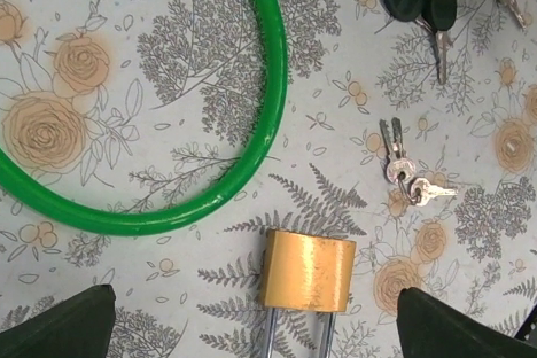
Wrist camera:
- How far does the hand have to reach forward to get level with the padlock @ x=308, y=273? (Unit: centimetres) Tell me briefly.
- Approximately 8.7 centimetres.
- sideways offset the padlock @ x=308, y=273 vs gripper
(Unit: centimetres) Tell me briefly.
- Looks like 2.9 centimetres to the right.
